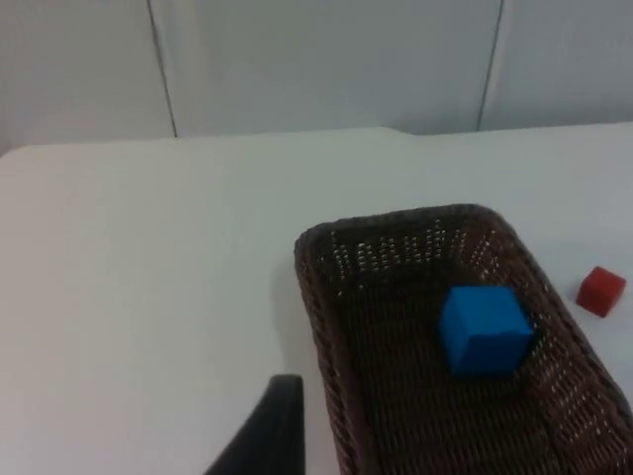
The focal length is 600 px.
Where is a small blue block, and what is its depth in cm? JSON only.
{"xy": [487, 333], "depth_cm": 44.9}
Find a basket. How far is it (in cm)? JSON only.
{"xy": [377, 274], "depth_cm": 56.0}
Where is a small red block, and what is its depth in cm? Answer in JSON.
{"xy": [600, 287], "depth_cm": 53.6}
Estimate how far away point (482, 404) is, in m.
0.467
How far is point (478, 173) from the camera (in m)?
0.716
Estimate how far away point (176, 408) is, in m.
0.473
